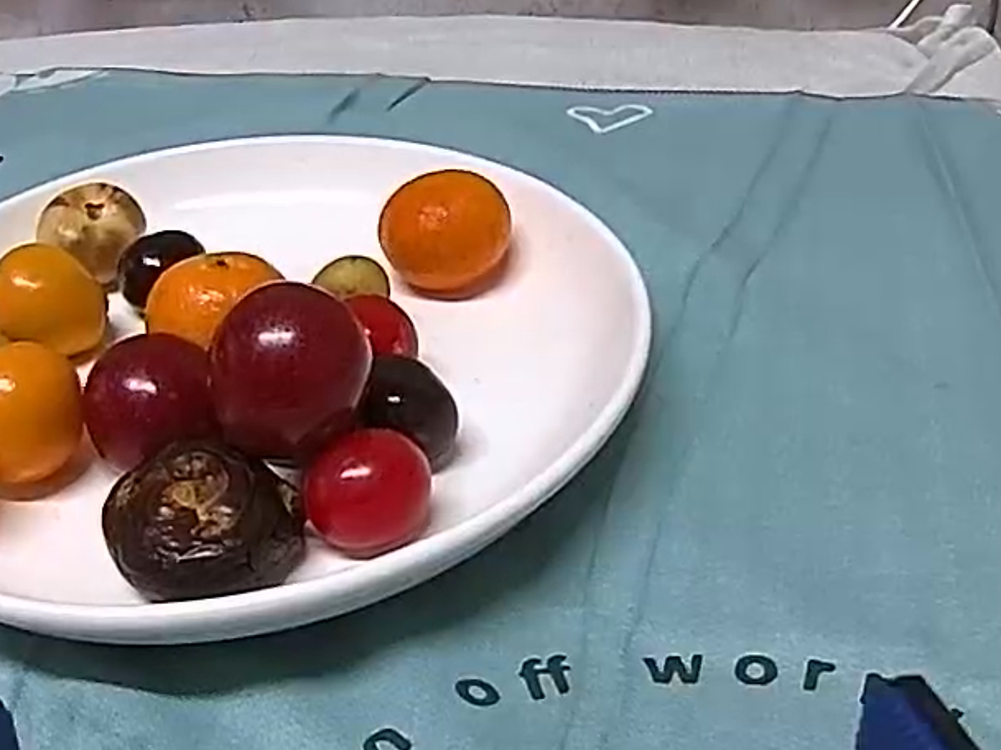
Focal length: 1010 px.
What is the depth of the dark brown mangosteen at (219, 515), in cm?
24.2
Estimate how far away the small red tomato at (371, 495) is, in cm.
23.7
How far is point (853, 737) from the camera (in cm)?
19.7
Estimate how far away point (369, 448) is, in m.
0.239
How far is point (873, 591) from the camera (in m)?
0.230
